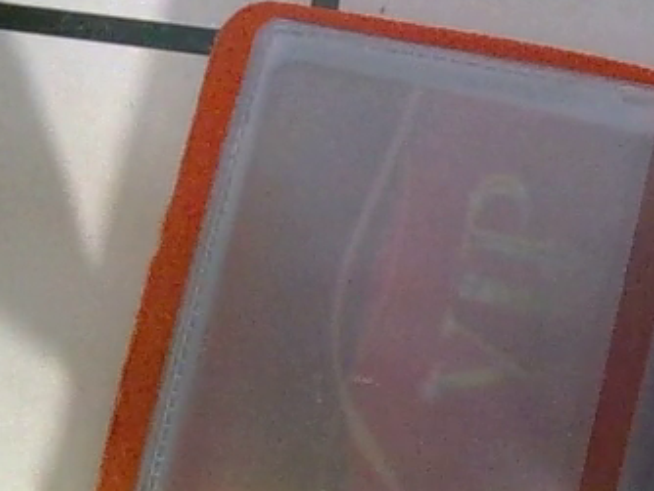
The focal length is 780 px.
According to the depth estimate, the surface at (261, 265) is 105mm from the camera.
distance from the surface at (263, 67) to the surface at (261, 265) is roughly 28mm
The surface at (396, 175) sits 103mm from the camera.
